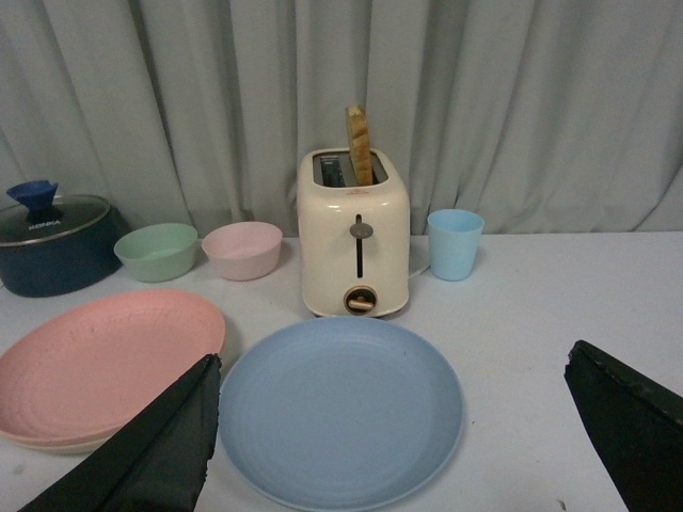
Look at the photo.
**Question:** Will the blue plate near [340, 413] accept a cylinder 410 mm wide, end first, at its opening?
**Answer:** no

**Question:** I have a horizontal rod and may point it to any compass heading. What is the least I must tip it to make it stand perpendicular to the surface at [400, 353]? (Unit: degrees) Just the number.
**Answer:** 63

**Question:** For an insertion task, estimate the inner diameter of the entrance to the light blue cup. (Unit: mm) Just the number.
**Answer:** 65

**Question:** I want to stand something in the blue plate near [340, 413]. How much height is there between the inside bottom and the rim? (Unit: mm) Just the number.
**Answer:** 19

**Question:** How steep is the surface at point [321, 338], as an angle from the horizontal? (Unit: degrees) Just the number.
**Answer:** 36

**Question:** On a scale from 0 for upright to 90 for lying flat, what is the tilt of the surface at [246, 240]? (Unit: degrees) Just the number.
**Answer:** 33

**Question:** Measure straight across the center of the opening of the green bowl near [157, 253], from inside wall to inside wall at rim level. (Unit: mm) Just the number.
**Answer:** 106

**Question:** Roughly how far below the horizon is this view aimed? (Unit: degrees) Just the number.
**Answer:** 30

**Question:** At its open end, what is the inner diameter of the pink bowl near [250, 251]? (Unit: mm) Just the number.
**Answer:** 106

